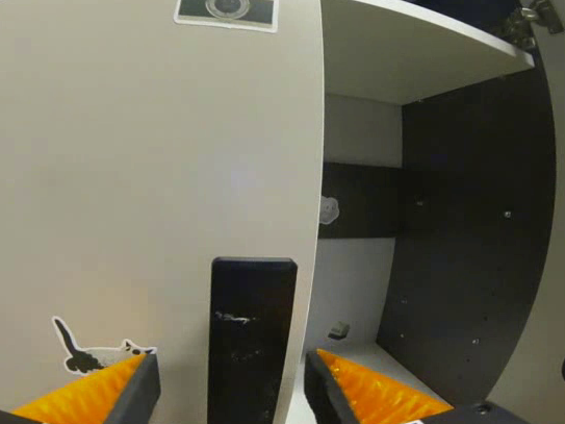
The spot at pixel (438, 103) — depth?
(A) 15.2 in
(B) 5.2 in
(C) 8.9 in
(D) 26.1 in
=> A
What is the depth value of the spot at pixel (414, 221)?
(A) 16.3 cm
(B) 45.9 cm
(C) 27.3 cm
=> B
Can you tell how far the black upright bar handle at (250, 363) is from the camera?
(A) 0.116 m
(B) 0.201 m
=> A
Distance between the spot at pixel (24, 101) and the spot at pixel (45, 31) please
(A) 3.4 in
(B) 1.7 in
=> B
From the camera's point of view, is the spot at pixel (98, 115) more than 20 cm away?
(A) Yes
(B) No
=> B
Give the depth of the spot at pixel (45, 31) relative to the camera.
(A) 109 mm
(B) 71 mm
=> A
